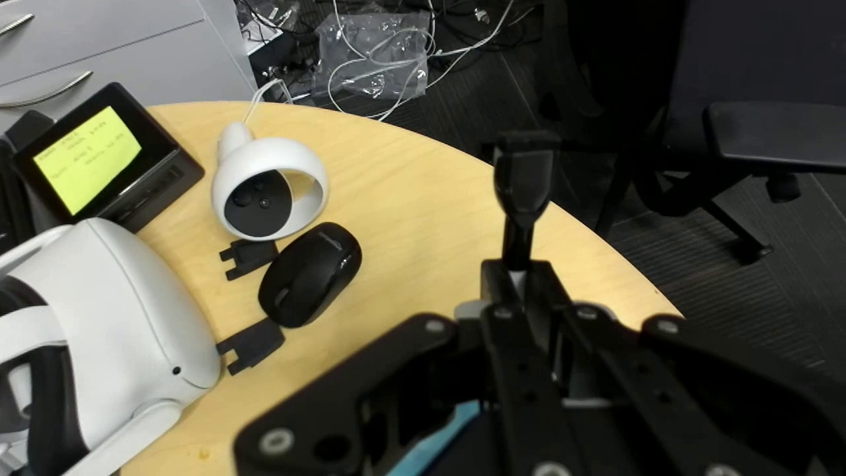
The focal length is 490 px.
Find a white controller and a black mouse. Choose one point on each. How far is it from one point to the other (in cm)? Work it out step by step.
White controller: pixel (271, 188), depth ≈ 42.2 cm
Black mouse: pixel (310, 274), depth ≈ 38.7 cm
Offset across the image ≈ 8.4 cm
Depth offset = 42.2 − 38.7 = 3.5 cm
Straight-line distance = √(offset across the image² + depth offset²) = √(8.4² + 3.5²) = 9.1 cm
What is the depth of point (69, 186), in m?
0.405
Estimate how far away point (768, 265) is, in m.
1.108
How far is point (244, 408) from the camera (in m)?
0.381
